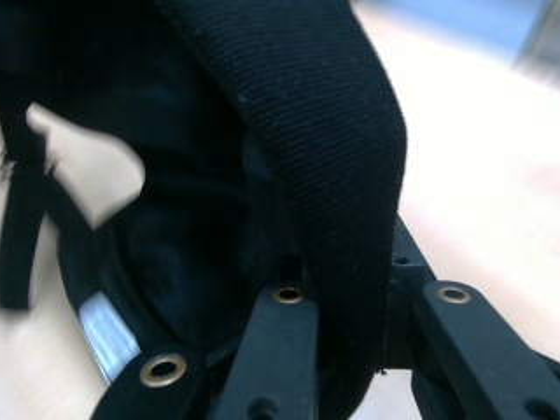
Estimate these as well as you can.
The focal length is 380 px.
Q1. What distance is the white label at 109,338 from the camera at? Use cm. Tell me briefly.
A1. Looks like 17.0 cm.

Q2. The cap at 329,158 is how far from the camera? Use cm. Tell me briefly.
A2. About 6.0 cm.

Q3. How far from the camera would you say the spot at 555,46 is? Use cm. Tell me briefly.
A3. Maybe 113.6 cm.

